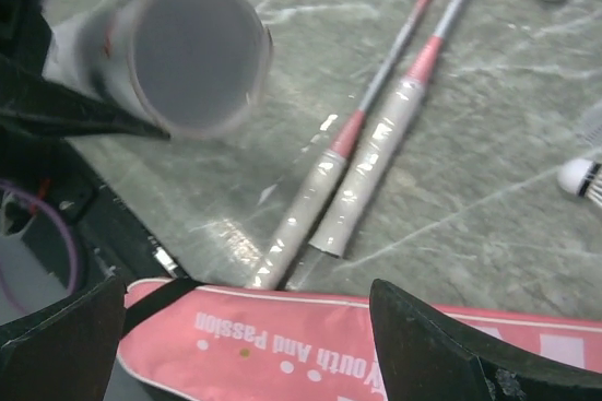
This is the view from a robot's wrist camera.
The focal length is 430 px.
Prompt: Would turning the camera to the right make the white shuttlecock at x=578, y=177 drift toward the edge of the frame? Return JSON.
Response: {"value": "no"}

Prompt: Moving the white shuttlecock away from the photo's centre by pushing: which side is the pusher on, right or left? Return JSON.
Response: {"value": "left"}

